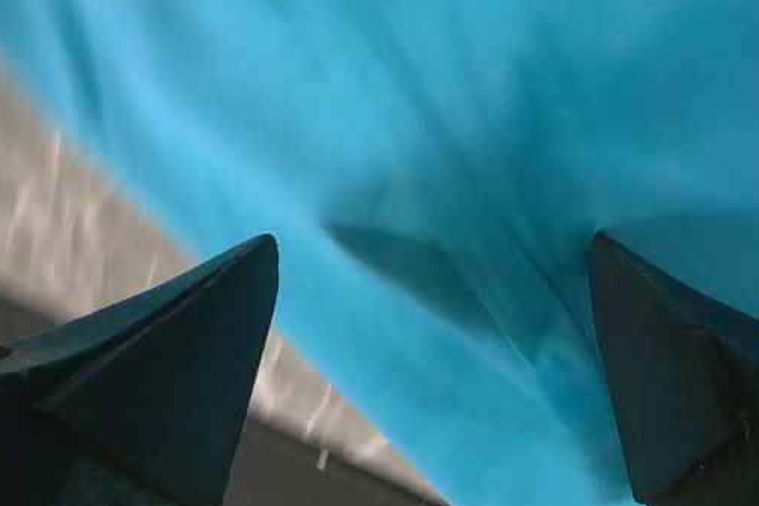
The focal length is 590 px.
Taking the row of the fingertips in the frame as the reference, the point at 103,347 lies below it.
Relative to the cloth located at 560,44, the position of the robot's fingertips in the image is lower.
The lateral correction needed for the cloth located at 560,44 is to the right.
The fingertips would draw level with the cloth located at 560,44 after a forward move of 2.7 centimetres.
